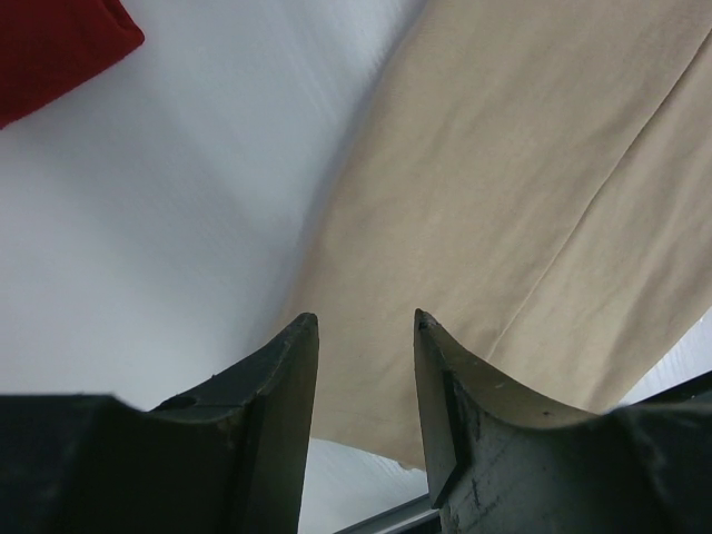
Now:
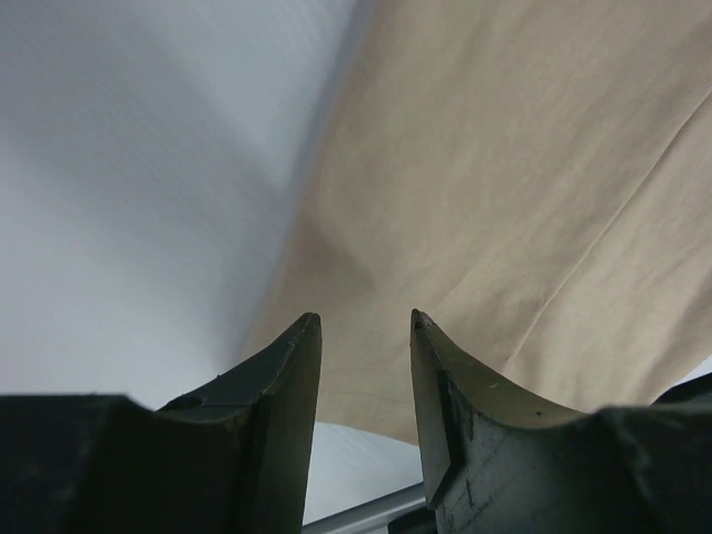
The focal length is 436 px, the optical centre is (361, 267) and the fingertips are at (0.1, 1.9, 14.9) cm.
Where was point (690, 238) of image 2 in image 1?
[611, 283]
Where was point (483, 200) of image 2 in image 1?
[449, 250]
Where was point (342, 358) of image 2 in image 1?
[334, 379]
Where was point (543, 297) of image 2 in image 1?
[499, 329]
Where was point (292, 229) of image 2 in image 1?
[300, 270]
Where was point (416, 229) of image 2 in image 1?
[397, 272]
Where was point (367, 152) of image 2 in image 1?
[361, 213]
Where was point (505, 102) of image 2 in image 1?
[464, 179]
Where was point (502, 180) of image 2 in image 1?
[463, 235]
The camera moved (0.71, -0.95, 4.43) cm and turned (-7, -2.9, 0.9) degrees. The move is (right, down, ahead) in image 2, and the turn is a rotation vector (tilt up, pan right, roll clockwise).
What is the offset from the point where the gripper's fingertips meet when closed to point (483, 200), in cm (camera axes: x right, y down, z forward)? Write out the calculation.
Same point in image 1: (449, 250)
Lens distortion: small, but the point shifts too little to triangulate reliably
Depth ≈ 16.4 cm
Right of the camera = (x − centre x) × depth / focal length = (483 − 361) × 16.4 / 436 = 4.6 cm
Down from the camera = (y − centre y) × depth / focal length = (200 − 267) × 16.4 / 436 = -2.5 cm
Offset = (right, down, depth) − fingertips = (4.6, -2.5, 16.4) − (0.1, 1.9, 14.9) = (4.5, -4.4, 1.5) cm
If I closed now, would that point be between the fingertips? no
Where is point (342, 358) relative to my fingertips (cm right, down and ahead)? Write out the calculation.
Same point in image 1: (334, 379)
Lens distortion: small
Corrected for the turn = (334, 379) rotated by (7, 2.9, -0.9) degrees = (358, 324)
Disparity in y = 324 − 358 = -34 px
Pixels from centre = 324 − 267 = 57 px
Depth = (focal length × move down − pixels from centre × move ahead) / disparity = (436 × (-0.95) − 57 × 4.43) / (-34) = (-414.2 − 252.51) / (-34) = -666.71 / (-34) = 19.6 cm
Right of the camera = (x − centre x) × depth / focal length = (342 − 361) × 19.6 / 436 = -0.9 cm
Down from the camera = (y − centre y) × depth / focal length = (358 − 267) × 19.6 / 436 = 4.1 cm
Offset = (right, down, depth) − fingertips = (-0.9, 4.1, 19.6) − (0.1, 1.9, 14.9) = (-1.0, 2.2, 4.7) cm
If I closed now, would that point be between the fingertips? no
